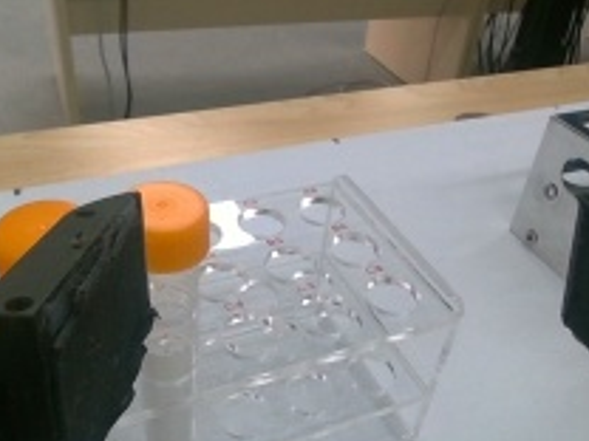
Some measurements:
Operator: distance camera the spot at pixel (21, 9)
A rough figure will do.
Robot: 98 inches
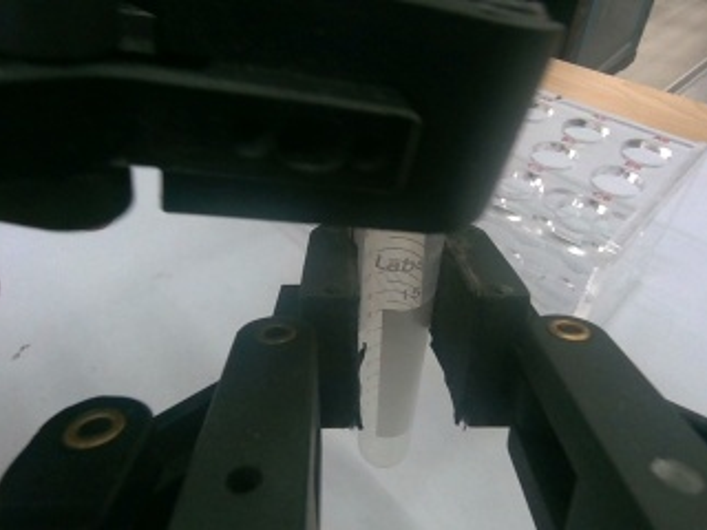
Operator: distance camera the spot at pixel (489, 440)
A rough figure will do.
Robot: 7 inches
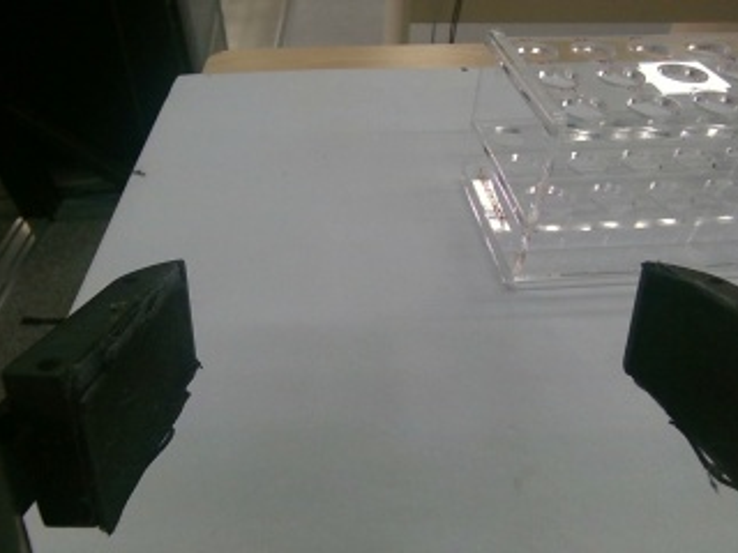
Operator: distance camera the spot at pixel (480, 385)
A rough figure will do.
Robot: 7 inches
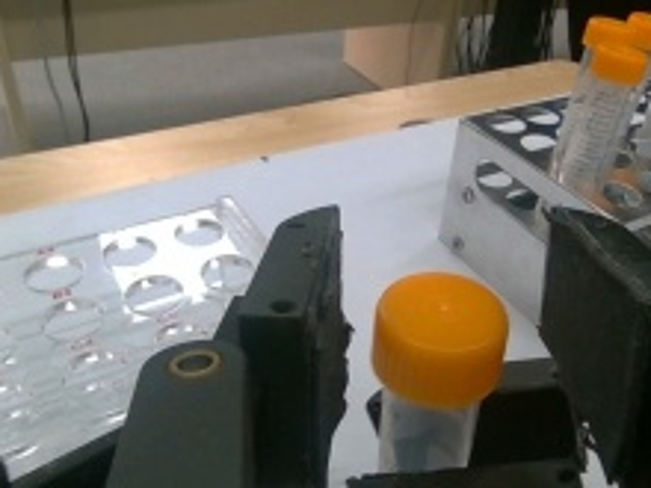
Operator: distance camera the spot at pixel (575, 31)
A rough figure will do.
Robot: 56 inches
